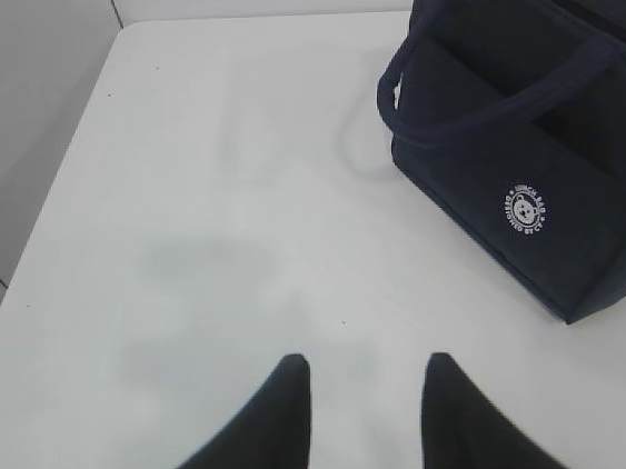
Question: Is 200 millimetres more than the distance from the fingertips to the lunch bag at 556,167?
Answer: nope

